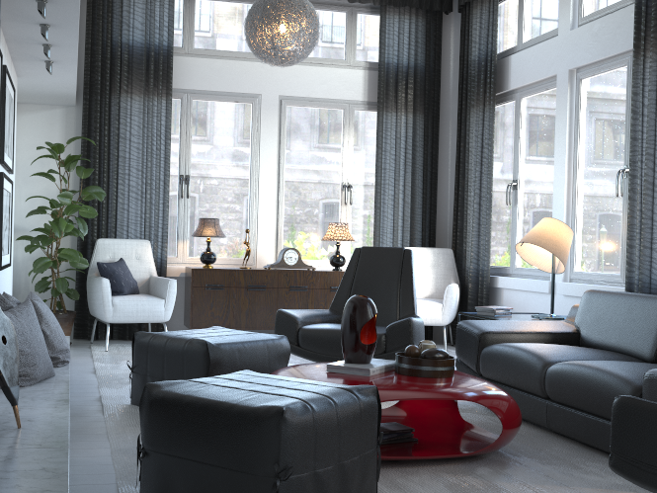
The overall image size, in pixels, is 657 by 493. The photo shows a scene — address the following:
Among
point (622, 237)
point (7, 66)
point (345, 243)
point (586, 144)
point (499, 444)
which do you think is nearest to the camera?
point (499, 444)

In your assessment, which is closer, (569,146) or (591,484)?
(591,484)

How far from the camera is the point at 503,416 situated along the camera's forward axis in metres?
3.32

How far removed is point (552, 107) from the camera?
257 inches

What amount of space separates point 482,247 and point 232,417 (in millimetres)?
4970

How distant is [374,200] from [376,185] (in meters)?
0.13

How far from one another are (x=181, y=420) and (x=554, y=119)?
469 centimetres

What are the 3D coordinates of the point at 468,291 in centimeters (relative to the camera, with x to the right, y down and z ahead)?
(114, 37, 724)

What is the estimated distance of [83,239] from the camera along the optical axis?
6.53 metres

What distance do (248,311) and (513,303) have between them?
2060 mm

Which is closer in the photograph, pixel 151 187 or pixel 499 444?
pixel 499 444

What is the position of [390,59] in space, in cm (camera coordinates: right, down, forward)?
(53, -161, 761)

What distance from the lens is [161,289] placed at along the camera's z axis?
6559mm

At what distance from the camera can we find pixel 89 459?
3.18m

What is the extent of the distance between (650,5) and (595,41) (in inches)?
27.3

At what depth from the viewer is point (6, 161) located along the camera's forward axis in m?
4.73

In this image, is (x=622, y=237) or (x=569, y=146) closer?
(x=622, y=237)

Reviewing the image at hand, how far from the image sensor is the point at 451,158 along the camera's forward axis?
7934 millimetres

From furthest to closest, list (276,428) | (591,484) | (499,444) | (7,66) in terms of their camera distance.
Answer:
1. (7,66)
2. (499,444)
3. (591,484)
4. (276,428)

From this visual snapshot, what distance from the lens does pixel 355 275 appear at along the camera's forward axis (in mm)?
5409

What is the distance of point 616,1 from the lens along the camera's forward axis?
582cm

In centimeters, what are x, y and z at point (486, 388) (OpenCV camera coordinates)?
(61, 55, 343)

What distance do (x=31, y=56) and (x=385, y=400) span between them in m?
3.22
